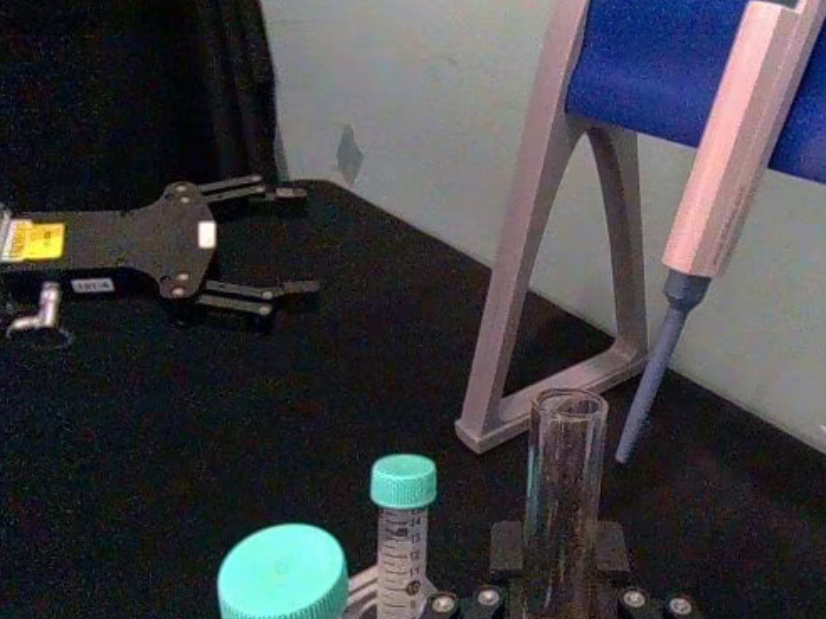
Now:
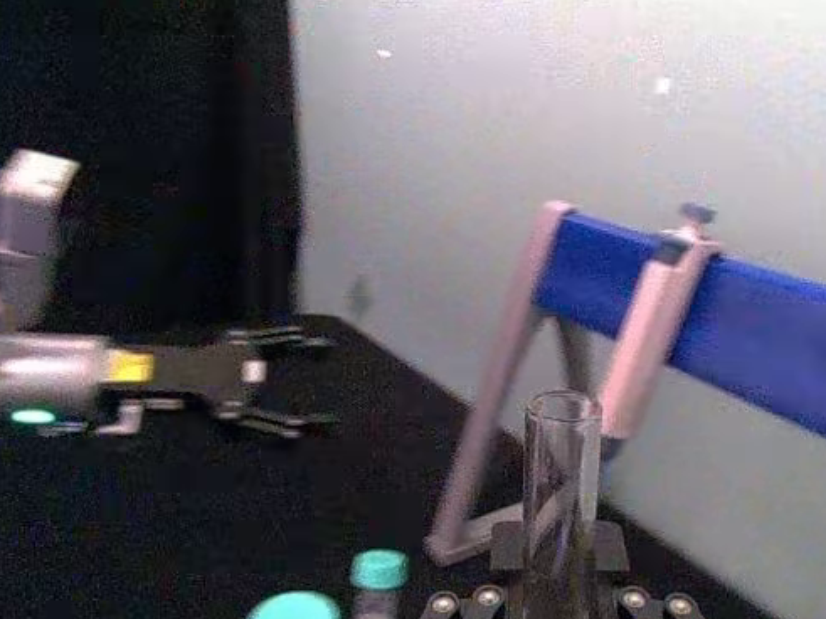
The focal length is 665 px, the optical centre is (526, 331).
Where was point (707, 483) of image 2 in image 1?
[790, 329]
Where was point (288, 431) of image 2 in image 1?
[259, 307]
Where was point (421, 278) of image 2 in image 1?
[415, 119]
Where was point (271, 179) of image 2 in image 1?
[226, 22]
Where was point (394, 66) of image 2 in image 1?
out of view
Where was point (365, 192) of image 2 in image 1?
[337, 22]
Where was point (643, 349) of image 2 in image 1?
[741, 142]
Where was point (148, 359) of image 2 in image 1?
[62, 228]
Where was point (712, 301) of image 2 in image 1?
out of view
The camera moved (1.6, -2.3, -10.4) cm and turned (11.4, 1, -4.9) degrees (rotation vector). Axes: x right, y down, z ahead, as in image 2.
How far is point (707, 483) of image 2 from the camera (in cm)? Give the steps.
Match in image 1: (790, 329)
Lens distortion: small
Corrected for the turn = (790, 329) rotated by (-11.4, -1, 4.9) degrees = (776, 485)
Disparity in x = 776 - 707 = 69 px
Pixels from centre = 776 - 526 = 250 px
Depth = (focal length * move right - pixels from centre * move ahead) / disparity = (665 * 1.6 - 250 * (-10.4)) / 69 = (1064 - (-2600)) / 69 = 3664 / 69 = 53.1 cm
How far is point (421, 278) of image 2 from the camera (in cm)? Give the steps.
Match in image 1: (415, 119)
Lens distortion: small
Corrected for the turn = (415, 119) rotated by (-11.4, -1, 4.9) degrees = (420, 249)
Disparity in y = 249 - 278 = -29 px
Pixels from centre = 249 - 331 = -82 px
Depth = (focal length * move down - pixels from centre * move ahead) / disparity = (665 * (-2.3) - (-82) * (-10.4)) / (-29) = (-1529.5 - 852.8) / (-29) = -2382.3 / (-29) = 82.1 cm
